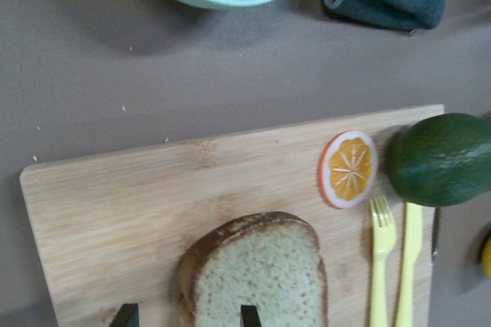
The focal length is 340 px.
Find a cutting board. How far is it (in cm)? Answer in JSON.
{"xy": [116, 217], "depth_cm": 19.1}
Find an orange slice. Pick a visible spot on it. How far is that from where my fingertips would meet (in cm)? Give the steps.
Where the fingertips would meet: pixel (191, 323), depth ~ 16.4 cm
Orange slice: pixel (348, 161), depth ~ 25.2 cm
Ahead = object depth - fingertip depth = 25.2 - 16.4 = 8.8 cm
Right of the fingertips ~ 11.0 cm
Down from the fingertips ~ -8.7 cm
Total distance = sqrt(ahead**2 + right**2 + down**2) = sqrt(8.8**2 + 11.0**2 + (-8.7)**2) = 16.6 cm
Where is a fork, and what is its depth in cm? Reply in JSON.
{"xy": [382, 215], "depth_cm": 27.4}
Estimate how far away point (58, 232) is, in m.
0.179
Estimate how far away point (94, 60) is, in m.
0.183
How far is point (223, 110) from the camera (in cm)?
22.1
